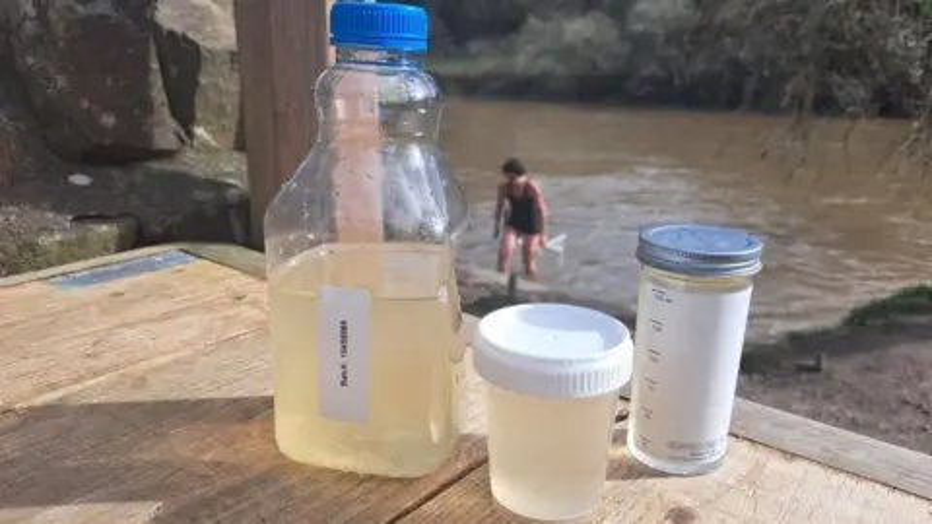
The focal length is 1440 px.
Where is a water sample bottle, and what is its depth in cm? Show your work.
Pixel: (688, 342)
Edge pixels: (674, 474), (703, 226)
Size in the image = sqrt((703 - 674)^2 + (474 - 226)^2) = 250 px
True size: about 12.5 cm
Distance = focal length * true size / size in the image = 1440 * 12.5 / 250 = 72.0 cm
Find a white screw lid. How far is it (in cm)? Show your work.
Pixel: (554, 350)
Edge pixels: (472, 344), (632, 358)
Size in the image = sqrt((632 - 472)^2 + (358 - 344)^2) = 161 px
True size: about 7.4 cm
Distance = focal length * true size / size in the image = 1440 * 7.4 / 161 = 66.2 cm
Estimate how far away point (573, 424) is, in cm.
67.6
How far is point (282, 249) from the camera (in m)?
0.762
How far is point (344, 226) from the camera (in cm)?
76.4
